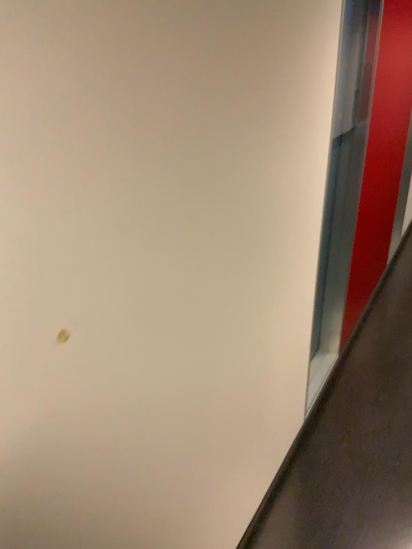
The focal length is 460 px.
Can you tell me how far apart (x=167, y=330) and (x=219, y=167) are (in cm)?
28

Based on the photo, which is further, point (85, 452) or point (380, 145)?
point (380, 145)

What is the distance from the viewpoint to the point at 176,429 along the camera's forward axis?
0.83 meters

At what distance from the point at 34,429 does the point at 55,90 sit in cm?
37

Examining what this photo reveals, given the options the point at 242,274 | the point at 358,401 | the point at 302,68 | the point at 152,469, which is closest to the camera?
the point at 152,469

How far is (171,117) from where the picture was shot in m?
0.62

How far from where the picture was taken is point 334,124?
1610 millimetres

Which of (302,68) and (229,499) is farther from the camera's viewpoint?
(229,499)

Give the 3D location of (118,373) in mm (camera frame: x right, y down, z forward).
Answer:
(-121, 146, 642)

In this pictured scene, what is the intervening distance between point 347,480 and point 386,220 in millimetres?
1276

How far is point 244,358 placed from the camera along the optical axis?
1.06 m

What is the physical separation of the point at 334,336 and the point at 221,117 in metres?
1.49

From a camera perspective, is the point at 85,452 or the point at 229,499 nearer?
the point at 85,452

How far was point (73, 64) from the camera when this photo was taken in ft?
1.53

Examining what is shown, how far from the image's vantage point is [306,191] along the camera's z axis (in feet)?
3.98

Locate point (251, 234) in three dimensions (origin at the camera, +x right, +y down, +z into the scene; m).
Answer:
(0.09, -0.07, 0.94)

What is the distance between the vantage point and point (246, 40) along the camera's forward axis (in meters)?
0.76

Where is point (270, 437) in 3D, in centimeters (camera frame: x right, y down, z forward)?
(19, 50, 138)

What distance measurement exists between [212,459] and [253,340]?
0.28 metres

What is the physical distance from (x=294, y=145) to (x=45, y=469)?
2.72 ft

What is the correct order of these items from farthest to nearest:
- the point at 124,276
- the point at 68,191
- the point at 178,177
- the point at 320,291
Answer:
the point at 320,291
the point at 178,177
the point at 124,276
the point at 68,191

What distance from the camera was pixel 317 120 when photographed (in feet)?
3.83

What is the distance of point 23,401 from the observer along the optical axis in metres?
0.50
